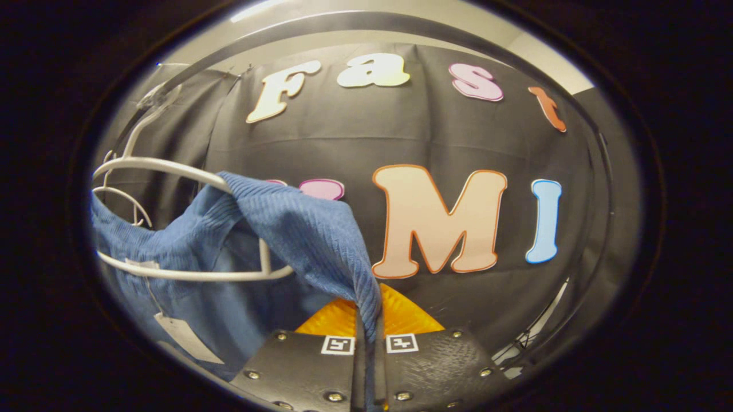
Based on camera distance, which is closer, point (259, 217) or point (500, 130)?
point (259, 217)

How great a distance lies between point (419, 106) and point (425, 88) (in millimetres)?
94

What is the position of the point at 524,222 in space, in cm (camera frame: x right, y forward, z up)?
(44.0, 37.0, -3.6)

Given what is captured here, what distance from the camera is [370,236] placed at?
426 millimetres

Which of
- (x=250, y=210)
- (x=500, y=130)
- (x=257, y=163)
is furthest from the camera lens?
(x=257, y=163)

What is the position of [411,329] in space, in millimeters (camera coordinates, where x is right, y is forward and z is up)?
(22, 72, -68)

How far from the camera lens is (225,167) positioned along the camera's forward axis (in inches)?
19.39

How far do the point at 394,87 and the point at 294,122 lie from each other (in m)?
0.330

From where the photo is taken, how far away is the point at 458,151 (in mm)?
397

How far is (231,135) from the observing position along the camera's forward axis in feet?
1.652

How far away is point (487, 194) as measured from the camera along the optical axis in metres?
0.380

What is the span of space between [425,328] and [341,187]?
1.288 ft

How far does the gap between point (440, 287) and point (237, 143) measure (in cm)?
83.2

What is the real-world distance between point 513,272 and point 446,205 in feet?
1.071

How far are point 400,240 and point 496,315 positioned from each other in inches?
18.11

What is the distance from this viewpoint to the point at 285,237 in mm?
105

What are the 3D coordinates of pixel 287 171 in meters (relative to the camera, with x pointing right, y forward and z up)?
(-0.219, 0.457, 0.123)

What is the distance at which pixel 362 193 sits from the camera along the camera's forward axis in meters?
0.425

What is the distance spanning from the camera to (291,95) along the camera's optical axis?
484mm

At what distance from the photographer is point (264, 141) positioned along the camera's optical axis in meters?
0.476

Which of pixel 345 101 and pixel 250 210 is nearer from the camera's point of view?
pixel 250 210

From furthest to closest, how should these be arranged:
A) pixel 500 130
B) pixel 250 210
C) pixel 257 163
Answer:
pixel 257 163 > pixel 500 130 > pixel 250 210

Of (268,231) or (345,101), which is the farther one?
(345,101)
